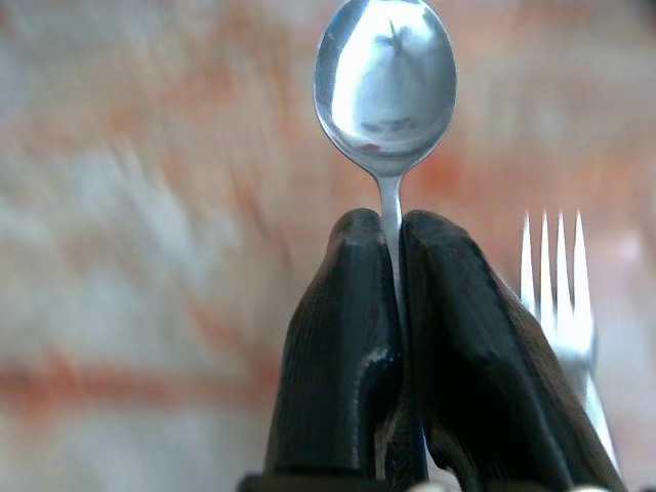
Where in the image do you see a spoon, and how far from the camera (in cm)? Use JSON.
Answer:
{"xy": [386, 82], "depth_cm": 11.4}

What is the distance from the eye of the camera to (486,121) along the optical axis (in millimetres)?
241

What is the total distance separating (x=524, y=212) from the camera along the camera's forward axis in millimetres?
190

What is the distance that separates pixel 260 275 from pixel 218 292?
0.73 inches

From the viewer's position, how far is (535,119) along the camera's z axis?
240 mm

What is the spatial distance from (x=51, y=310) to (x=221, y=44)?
0.822 ft

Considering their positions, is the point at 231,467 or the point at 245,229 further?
the point at 245,229

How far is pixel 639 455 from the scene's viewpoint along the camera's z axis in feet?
0.399

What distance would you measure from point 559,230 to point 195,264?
0.521 feet

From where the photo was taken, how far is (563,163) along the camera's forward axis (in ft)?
0.698

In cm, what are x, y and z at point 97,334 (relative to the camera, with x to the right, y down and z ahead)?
(-8.9, 3.6, 16.1)

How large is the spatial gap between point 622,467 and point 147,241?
195 millimetres

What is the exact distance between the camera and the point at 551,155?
218 millimetres

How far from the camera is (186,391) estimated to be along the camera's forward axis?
0.472 ft

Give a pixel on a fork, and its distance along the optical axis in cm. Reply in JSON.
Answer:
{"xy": [561, 288], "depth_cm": 15.9}

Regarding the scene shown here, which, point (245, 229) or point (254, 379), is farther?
point (245, 229)

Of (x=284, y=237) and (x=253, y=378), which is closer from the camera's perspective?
(x=253, y=378)

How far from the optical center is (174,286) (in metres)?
0.175

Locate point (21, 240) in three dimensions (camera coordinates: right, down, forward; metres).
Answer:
(-0.146, -0.001, 0.198)
